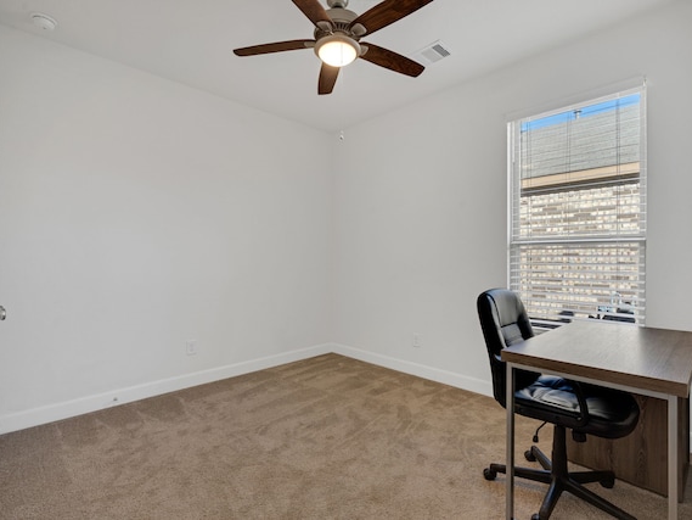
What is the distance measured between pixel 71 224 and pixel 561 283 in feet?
12.2

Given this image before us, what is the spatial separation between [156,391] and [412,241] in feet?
8.91

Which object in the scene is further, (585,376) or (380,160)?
(380,160)

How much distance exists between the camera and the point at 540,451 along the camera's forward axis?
2254mm

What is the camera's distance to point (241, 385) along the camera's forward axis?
3565mm

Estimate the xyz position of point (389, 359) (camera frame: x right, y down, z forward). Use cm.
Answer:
(46, 106, 411)

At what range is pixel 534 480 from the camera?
1988 mm

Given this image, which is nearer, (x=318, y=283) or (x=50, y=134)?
(x=50, y=134)

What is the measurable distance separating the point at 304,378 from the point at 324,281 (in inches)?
51.5

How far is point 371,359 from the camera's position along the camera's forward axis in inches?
169

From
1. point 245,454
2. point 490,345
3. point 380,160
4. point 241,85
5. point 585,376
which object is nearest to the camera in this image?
point 585,376

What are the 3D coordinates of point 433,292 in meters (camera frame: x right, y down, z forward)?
(0.85, 0.32, 3.73)

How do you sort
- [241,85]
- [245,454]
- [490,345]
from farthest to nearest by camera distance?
[241,85]
[245,454]
[490,345]

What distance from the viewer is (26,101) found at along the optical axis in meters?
2.68

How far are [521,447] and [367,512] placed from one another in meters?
1.14

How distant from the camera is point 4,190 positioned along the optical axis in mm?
2600

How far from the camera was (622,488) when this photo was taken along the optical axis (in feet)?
6.62

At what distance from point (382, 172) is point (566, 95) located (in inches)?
72.2

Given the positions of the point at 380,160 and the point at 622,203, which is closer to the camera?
the point at 622,203

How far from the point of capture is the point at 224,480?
6.85 ft

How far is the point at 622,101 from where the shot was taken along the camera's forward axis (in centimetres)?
264

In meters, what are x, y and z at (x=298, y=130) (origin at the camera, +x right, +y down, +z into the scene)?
(-0.54, -1.48, 4.43)

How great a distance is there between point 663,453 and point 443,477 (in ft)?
3.64
